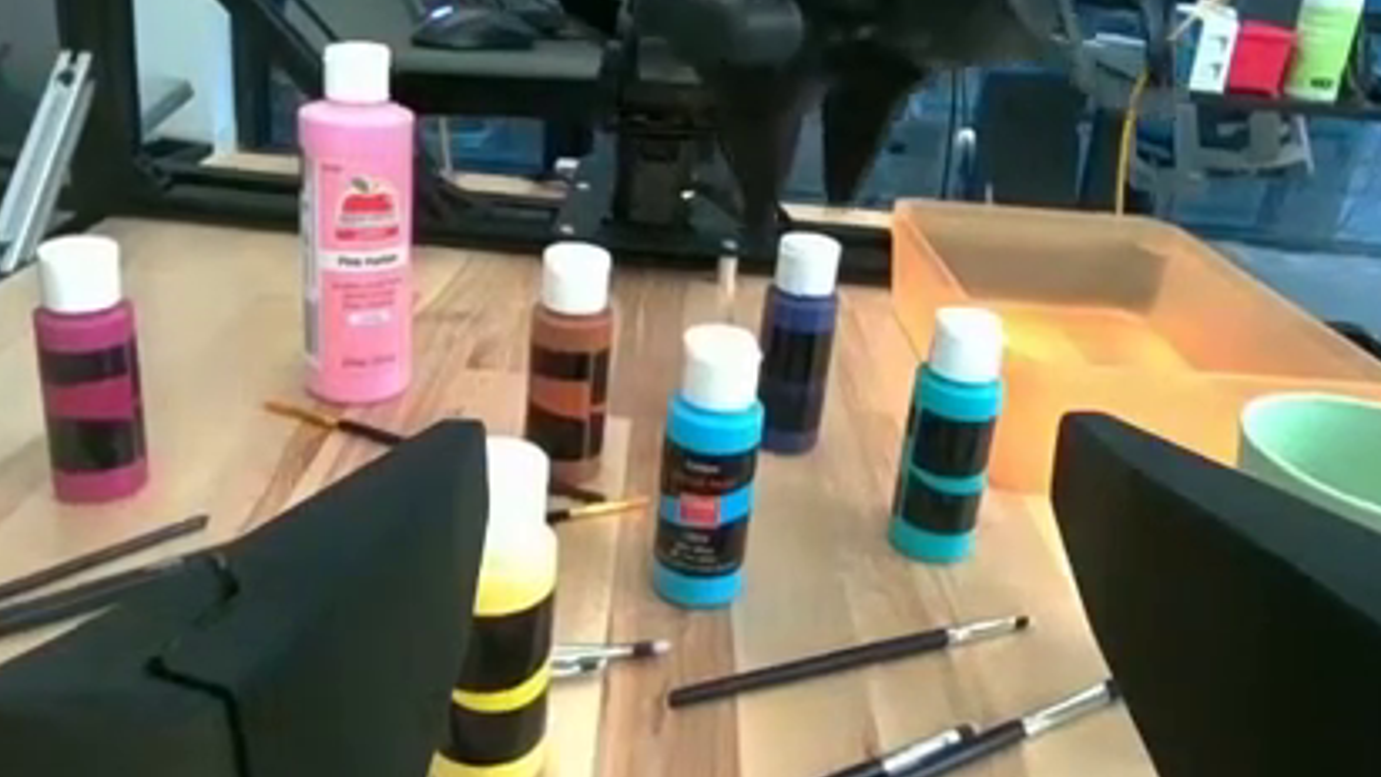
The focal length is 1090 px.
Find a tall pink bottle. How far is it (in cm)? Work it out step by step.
Location: (350, 128)
Opposite edges: (356, 45), (356, 403)
Span in pixels = 403 - 45 = 358 px
Actual span ≈ 16.4 cm
Depth = focal length * actual span / span in pixels = 1090 * 16.4 / 358 = 49.9 cm
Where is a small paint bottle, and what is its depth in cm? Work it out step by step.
Location: (715, 416)
Opposite edges: (689, 606), (728, 327)
Span in pixels = sqrt((728 - 689)^2 + (606 - 327)^2) = 282 px
Actual span ≈ 10.3 cm
Depth = focal length * actual span / span in pixels = 1090 * 10.3 / 282 = 39.8 cm
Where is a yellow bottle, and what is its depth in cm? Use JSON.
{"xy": [491, 751], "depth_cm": 29.7}
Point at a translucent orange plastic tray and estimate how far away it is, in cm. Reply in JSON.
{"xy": [1154, 336], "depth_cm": 68.6}
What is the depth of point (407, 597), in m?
0.08
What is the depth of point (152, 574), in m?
0.38
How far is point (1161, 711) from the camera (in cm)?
8.8
